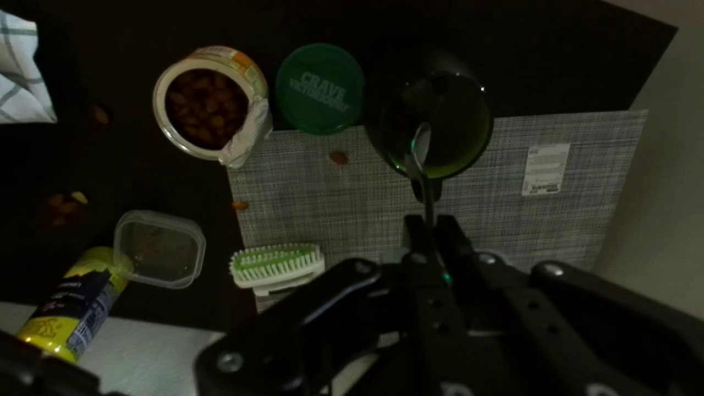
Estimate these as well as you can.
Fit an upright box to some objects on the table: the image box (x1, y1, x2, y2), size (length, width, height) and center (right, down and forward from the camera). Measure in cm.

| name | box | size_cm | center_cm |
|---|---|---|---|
| clear plastic container | [114, 211, 206, 289] | [9.2, 8.8, 3.0] | [-20.9, 5.2, 45.0] |

